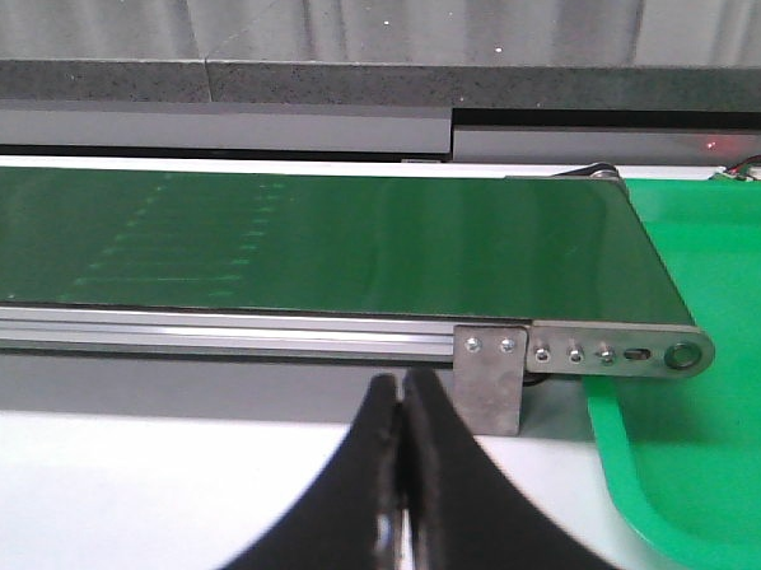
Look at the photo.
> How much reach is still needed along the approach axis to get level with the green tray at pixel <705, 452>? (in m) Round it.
0.16 meters
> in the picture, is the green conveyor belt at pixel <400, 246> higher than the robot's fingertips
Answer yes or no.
Yes
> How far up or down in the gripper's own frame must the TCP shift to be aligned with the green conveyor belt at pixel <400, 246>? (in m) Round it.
Down by 0.05 meters
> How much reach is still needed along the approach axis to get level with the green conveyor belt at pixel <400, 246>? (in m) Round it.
0.22 meters
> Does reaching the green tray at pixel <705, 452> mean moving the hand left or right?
Right
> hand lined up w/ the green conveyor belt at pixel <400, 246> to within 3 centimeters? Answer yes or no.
No
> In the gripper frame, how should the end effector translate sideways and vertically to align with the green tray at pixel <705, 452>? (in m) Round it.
Right by 0.14 meters, down by 0.13 meters
